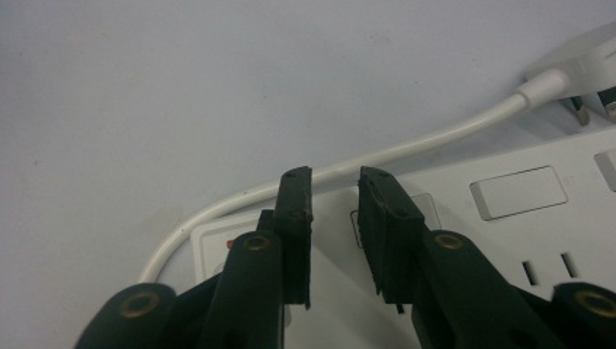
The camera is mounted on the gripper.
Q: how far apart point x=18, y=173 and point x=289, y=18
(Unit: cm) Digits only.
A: 17.3
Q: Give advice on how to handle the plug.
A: Grip it by its plastic body rather than pulling on the cable, and keep clear of the metal prongs.
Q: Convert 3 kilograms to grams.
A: 3000 grams
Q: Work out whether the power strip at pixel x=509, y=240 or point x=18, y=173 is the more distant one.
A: point x=18, y=173
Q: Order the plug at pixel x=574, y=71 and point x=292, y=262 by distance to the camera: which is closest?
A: point x=292, y=262
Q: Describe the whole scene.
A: A white device with rectangular switches and slotted sockets lies on a pale, plain surface, with a white cable running along its far side. A white plug with metal prongs sits at the upper right. Two dark gripper fingers reach in from the bottom of the view.
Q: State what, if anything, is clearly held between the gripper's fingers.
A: Nothing is clearly held; the fingers are apart with a gap between them.
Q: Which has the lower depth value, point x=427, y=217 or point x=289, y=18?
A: point x=427, y=217
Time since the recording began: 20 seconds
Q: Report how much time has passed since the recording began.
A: 20 seconds
